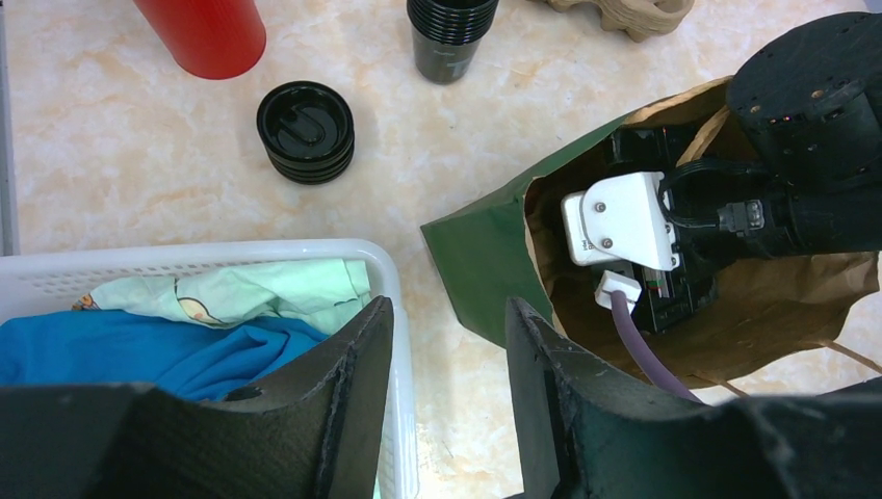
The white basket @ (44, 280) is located 374 millimetres from the end effector's fingertips.
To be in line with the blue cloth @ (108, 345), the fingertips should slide 270 millimetres left.
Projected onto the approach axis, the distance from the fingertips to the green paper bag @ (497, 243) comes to 90 millimetres.
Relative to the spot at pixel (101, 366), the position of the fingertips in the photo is higher.
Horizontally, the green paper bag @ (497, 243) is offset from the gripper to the right.
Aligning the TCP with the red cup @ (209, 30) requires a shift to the left.
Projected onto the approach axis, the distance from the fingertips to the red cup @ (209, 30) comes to 362 millimetres.
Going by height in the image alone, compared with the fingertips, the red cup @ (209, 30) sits higher.
